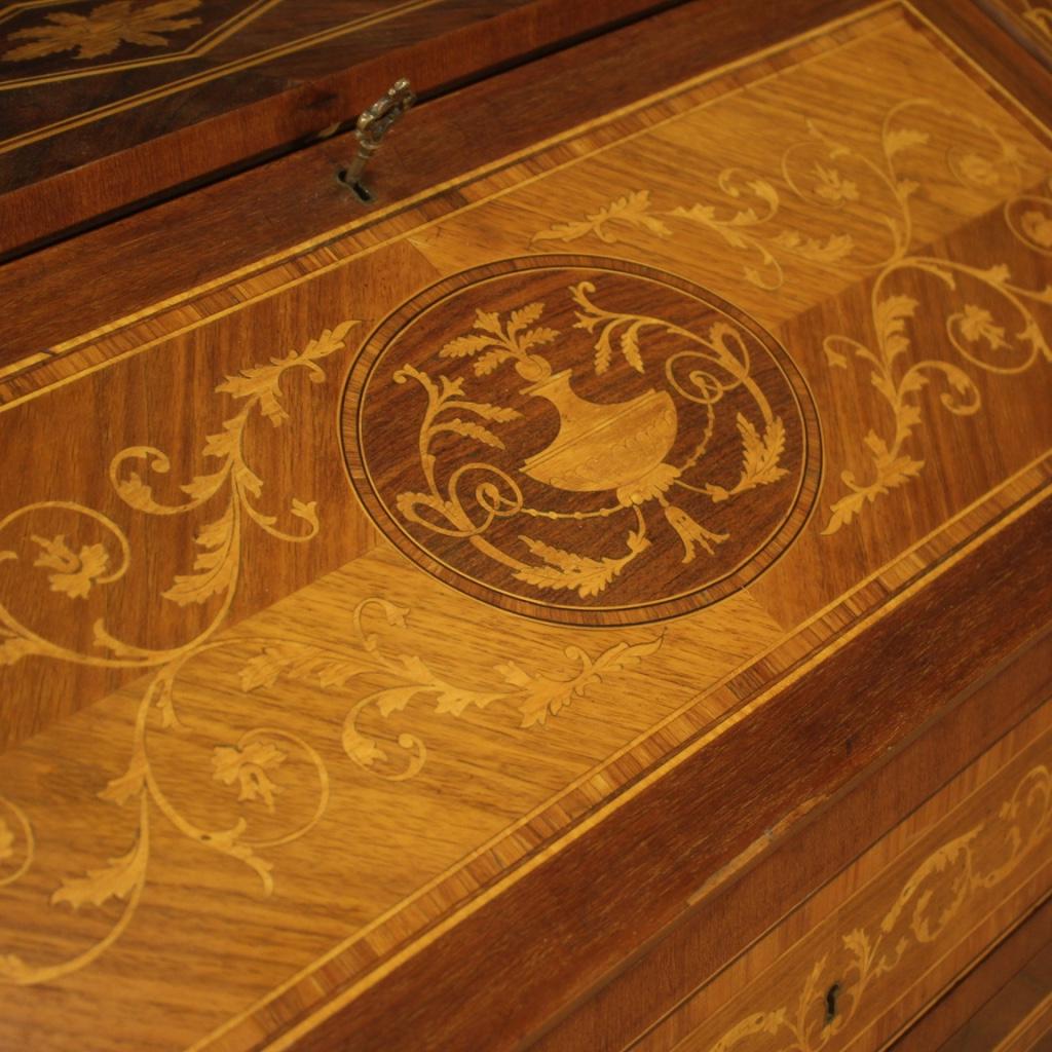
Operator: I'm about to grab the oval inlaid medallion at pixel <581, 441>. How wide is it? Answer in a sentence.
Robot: I'd estimate 8.3 in.
